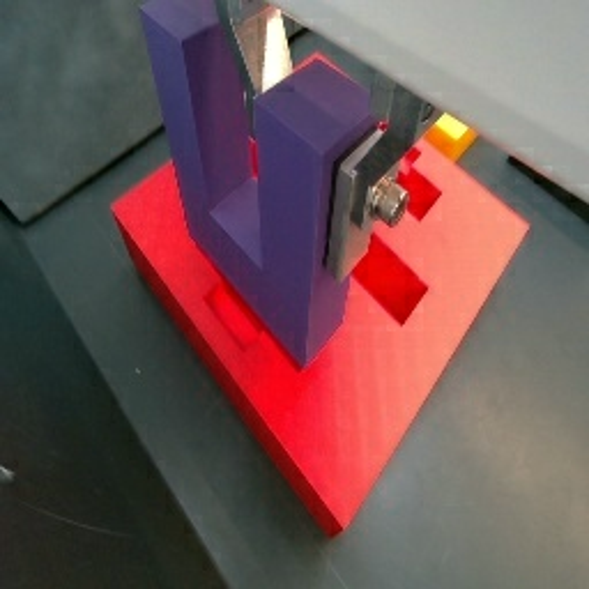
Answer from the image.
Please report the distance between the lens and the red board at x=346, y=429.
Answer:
approx. 209 mm
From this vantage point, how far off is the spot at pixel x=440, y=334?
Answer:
approx. 237 mm
